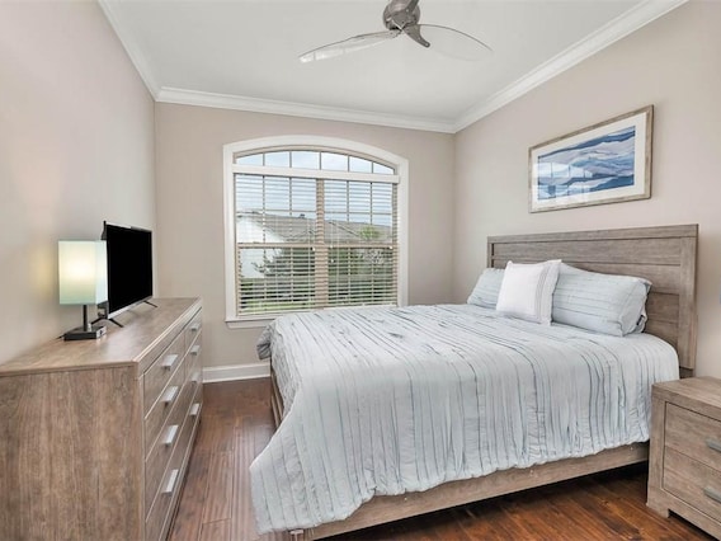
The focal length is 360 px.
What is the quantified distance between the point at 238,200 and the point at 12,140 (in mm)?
2387

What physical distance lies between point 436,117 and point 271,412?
11.5 feet

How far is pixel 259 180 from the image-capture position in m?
3.70

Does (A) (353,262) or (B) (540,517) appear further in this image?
(A) (353,262)

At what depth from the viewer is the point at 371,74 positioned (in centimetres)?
308

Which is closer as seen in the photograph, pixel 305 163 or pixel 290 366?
pixel 290 366

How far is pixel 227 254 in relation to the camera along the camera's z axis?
11.7 ft

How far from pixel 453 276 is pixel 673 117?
2.49m

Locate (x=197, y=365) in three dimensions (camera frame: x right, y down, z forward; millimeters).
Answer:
(-1182, 681, 2534)

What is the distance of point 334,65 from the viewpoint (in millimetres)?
2928

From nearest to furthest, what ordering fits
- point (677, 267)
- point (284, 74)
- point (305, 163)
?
point (677, 267)
point (284, 74)
point (305, 163)

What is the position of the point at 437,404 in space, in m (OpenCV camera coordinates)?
(0.32, 0.57, 1.54)

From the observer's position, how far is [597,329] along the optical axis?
7.31 ft

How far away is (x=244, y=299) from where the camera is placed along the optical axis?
3710 millimetres

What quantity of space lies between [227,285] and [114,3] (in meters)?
2.30

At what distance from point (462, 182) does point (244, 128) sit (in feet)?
8.17

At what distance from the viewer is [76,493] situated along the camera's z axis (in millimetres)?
1141

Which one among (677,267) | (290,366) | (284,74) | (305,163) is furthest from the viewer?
(305,163)

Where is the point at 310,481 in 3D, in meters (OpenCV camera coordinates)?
(-0.19, 0.80, 1.36)

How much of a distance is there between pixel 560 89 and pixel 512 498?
298 centimetres

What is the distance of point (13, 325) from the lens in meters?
1.25

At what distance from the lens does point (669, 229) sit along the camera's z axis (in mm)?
2210

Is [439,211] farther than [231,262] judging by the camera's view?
Yes
